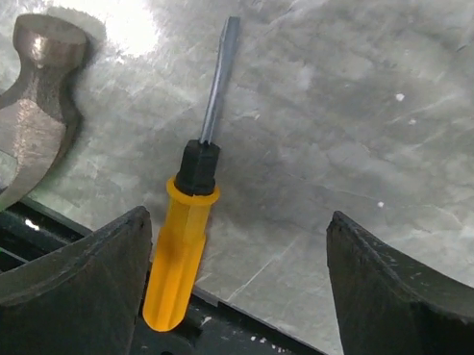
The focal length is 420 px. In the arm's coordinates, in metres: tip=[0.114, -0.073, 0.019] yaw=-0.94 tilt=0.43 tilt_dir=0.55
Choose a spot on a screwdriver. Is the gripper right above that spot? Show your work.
Screwdriver: pixel (192, 190)
Going straight down, the gripper lands at: (239, 193)
Offset right in the image ≈ -0.016 m
Offset up in the image ≈ 0.009 m
Image right, in the arm's axes = (cos(yaw), sin(yaw)) = (cos(-0.94), sin(-0.94)) = (0.590, -0.808)
Image up, in the arm's axes = (-sin(yaw), cos(yaw)) = (0.808, 0.590)
Move = offset right · image right + offset up · image up = -0.016 · (0.590, -0.808) + 0.009 · (0.808, 0.590) = (-0.002, 0.018) m
New position = tip + move = (0.114, -0.073) + (-0.002, 0.018) = (0.112, -0.055) m
Length of the move = √((-0.002)² + 0.018²) = 0.018 m
Lined up (within 0.02 m)? 0.018 < 0.02, so yes
